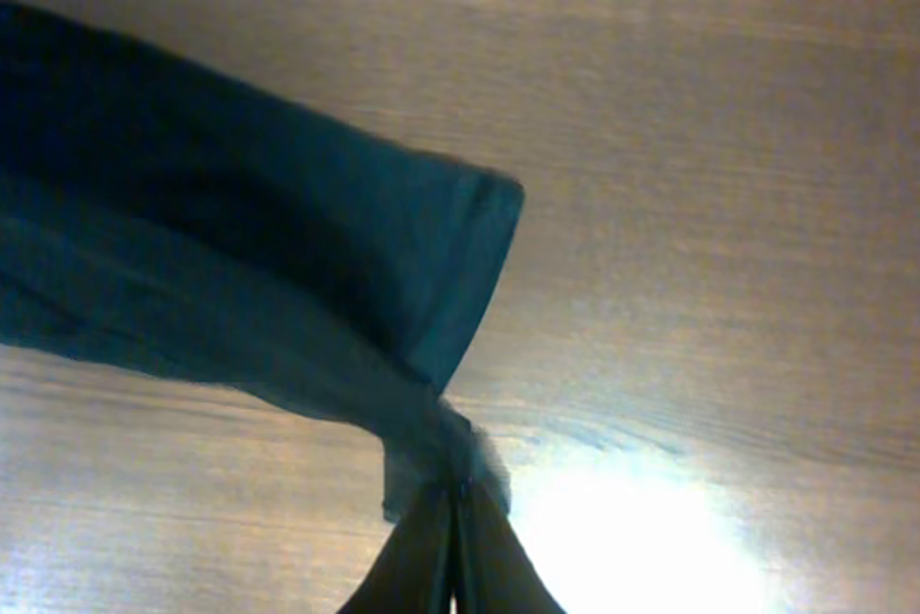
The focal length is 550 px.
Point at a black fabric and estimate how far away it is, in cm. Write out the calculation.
Location: (172, 231)
Endpoints: (159, 376), (256, 91)
Apparent size = √((256 - 159)² + (376 - 91)²) = 301 px
Real size ≈ 18.7 cm
Depth = focal length × real size / apparent size = 550 × 18.7 / 301 = 34.2 cm
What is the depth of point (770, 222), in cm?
36.1
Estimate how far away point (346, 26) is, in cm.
34.8
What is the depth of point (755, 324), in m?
0.363
